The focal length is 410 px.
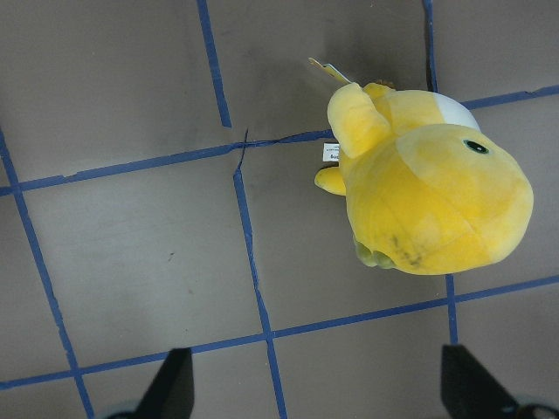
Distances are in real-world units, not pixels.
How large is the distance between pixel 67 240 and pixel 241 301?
21.4 centimetres

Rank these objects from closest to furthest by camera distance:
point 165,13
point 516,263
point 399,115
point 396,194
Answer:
1. point 396,194
2. point 399,115
3. point 165,13
4. point 516,263

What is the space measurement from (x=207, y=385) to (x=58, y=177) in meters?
0.31

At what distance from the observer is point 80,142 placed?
0.44 m

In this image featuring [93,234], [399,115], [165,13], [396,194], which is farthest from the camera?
[93,234]

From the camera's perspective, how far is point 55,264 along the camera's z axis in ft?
1.55

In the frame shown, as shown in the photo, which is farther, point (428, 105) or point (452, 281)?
point (452, 281)

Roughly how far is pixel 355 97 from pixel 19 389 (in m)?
0.53

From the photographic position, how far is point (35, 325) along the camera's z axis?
1.594ft

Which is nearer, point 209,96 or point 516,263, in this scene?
point 209,96

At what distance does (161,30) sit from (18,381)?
1.493 feet

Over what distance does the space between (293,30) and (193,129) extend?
15.2 centimetres

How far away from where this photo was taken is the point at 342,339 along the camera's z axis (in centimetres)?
51.6

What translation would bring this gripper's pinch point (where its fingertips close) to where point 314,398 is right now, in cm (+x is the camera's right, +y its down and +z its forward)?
(3.2, 18.9, 37.1)

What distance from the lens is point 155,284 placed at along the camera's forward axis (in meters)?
0.48

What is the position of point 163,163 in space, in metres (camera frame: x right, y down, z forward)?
(-0.131, -0.053, 0.454)

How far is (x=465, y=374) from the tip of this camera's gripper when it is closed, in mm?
57

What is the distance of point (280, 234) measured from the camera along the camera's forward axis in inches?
18.94

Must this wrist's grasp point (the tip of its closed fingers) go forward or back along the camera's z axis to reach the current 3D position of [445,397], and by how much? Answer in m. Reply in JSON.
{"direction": "back", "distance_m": 0.019}

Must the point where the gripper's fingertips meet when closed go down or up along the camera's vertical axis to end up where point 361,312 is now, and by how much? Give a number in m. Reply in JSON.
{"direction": "down", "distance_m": 0.069}

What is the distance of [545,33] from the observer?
0.45m

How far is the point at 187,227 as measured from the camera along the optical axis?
47.2 centimetres

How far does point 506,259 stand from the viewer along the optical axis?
505 millimetres

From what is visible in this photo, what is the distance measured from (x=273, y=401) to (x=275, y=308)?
132mm

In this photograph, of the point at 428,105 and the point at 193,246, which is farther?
the point at 193,246

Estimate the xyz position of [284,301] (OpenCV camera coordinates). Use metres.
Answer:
(0.004, 0.112, 0.499)

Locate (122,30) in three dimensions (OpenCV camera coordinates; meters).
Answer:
(-0.165, -0.188, 0.422)
